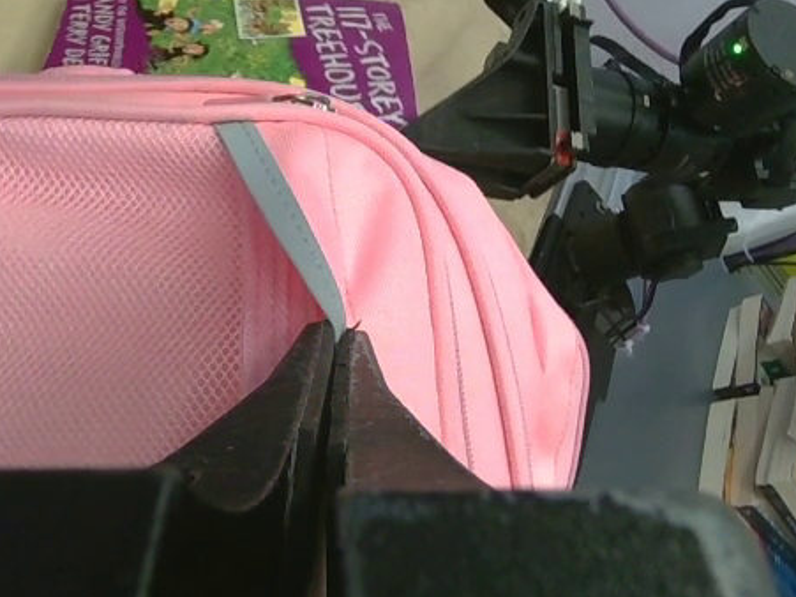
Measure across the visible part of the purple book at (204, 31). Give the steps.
Real span ≈ 21.7 cm
Endpoints: (66, 8), (410, 67)
Span in pixels = sqrt((410 - 66)^2 + (67 - 8)^2) = 349 px
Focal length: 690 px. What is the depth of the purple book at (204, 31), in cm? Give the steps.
Distance from the camera = focal length * real span / span in pixels = 690 * 21.7 / 349 = 42.9 cm
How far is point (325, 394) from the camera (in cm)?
10.7
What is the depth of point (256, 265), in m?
0.161
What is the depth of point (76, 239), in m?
0.162
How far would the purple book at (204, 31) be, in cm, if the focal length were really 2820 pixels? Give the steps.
Distance from the camera = focal length * real span / span in pixels = 2820 * 21.7 / 349 = 175.3 cm
